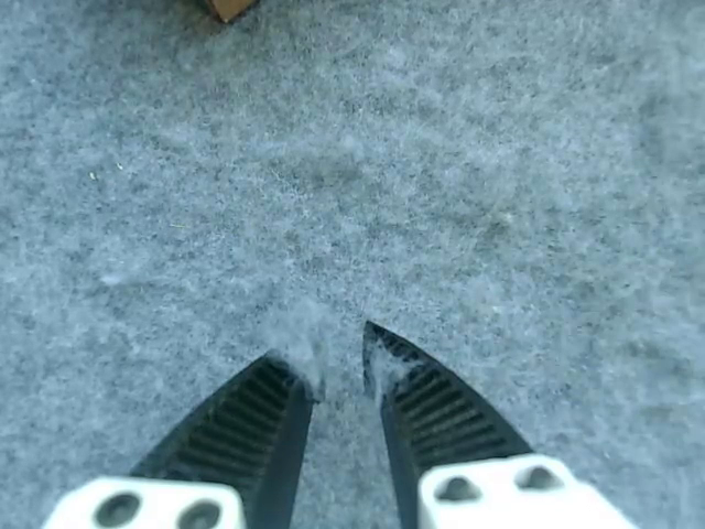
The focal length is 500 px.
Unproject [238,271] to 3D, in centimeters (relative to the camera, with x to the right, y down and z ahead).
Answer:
(-3.2, 0.2, 13.9)

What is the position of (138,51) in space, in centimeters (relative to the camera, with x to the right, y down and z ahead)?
(-6.3, -6.3, 14.8)

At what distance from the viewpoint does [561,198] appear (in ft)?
0.43

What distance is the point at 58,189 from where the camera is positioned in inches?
5.78

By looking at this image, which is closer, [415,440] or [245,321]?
[415,440]

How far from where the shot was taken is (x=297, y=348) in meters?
0.13

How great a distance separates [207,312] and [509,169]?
92mm

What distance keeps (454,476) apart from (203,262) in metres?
0.09

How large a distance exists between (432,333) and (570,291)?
3.7cm

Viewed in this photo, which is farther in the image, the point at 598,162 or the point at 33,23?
the point at 33,23

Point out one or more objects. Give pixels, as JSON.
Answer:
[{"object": "box", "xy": [226, 9]}]

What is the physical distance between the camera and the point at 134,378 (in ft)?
0.46

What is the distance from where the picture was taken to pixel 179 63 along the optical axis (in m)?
0.15

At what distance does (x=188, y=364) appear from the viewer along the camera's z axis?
0.14 meters

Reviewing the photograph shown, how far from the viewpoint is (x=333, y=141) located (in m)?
0.14

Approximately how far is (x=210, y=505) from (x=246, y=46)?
0.12 metres

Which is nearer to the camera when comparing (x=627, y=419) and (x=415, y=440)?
(x=415, y=440)

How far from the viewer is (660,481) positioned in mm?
123
